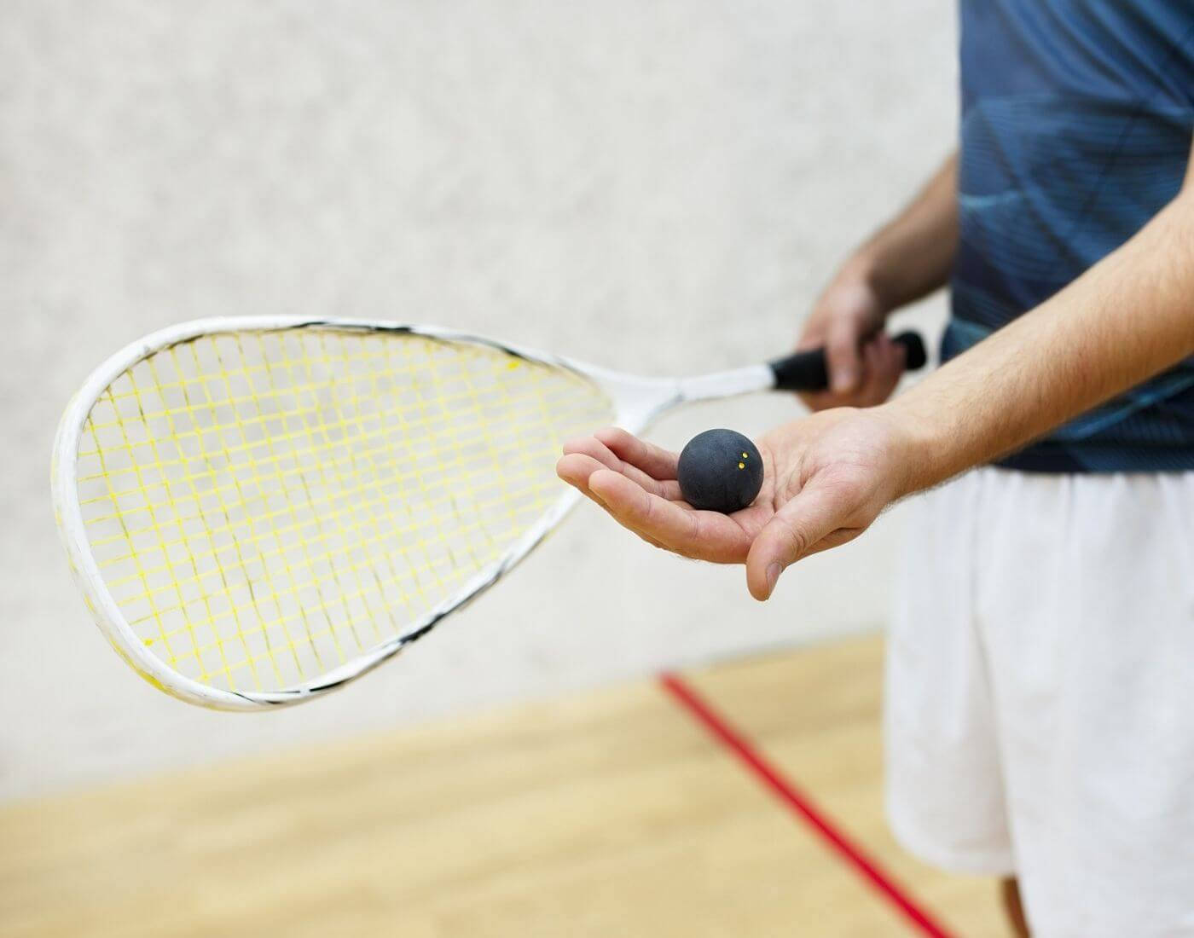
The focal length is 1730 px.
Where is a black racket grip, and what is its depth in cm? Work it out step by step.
Pixel: (818, 369)
Edges: (775, 376), (923, 347)
Span in the image = √((923 − 775)² + (376 − 347)²) = 151 px
True span ≈ 10.0 cm
Depth = focal length × true span ÷ span in the image = 1730 × 10.0 ÷ 151 = 114.6 cm
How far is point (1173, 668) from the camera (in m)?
1.002
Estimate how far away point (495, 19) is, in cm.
166.3
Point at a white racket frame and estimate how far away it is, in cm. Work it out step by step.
Pixel: (153, 668)
Edges: (69, 555), (773, 376)
Span in the image = √((773 − 69)² + (555 − 376)²) = 726 px
True span ≈ 36.8 cm
Depth = focal length × true span ÷ span in the image = 1730 × 36.8 ÷ 726 = 87.7 cm
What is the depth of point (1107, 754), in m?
1.026
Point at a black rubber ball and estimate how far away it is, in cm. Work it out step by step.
Pixel: (720, 471)
Edges: (676, 468), (762, 474)
Span in the image = √((762 − 676)² + (474 − 468)²) = 86 px
True span ≈ 4.4 cm
Depth = focal length × true span ÷ span in the image = 1730 × 4.4 ÷ 86 = 88.5 cm
